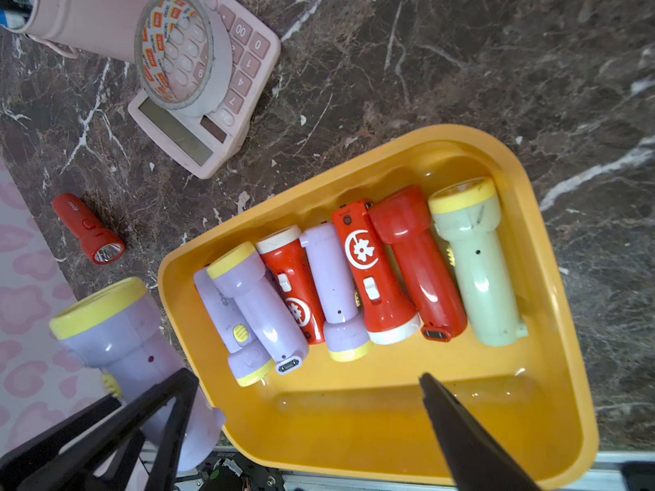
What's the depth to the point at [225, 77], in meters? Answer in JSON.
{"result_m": 0.273}
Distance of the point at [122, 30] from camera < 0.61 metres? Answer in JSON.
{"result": true}
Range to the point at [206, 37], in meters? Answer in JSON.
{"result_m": 0.248}
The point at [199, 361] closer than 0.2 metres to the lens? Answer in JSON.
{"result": false}
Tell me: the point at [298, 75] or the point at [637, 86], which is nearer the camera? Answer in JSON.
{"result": "point at [637, 86]"}
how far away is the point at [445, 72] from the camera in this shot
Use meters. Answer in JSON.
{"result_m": 0.232}
